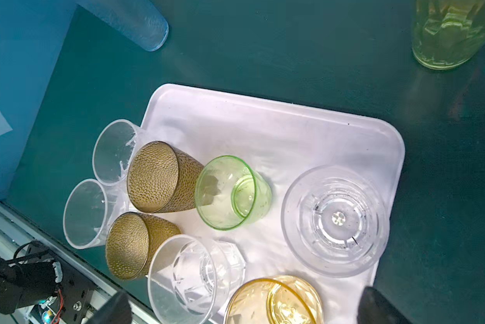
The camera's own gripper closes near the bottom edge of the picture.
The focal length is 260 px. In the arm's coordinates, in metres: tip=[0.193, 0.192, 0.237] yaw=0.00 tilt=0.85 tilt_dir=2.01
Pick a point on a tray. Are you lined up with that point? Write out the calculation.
Tray: pixel (286, 138)
Spot straight below the gripper: (321, 258)
Offset right in the picture ≈ -0.033 m
Offset up in the picture ≈ 0.135 m
Picture right, in the arm's axes = (cos(yaw), sin(yaw)) = (cos(0.00), sin(0.00)) = (1.000, 0.000)
Picture up, in the arm's axes = (-sin(yaw), cos(yaw)) = (0.000, 1.000)
Move = offset right * picture right + offset up * picture up = -0.033 * (1.000, 0.000) + 0.135 * (0.000, 1.000) = (-0.033, 0.135) m
Target = tip + move = (0.193, 0.192) + (-0.033, 0.135) = (0.160, 0.327) m
Length of the move = sqrt((-0.033)^2 + 0.135^2) = 0.139 m
Lined up (within 0.02 m)? 0.139 >= 0.02, so no
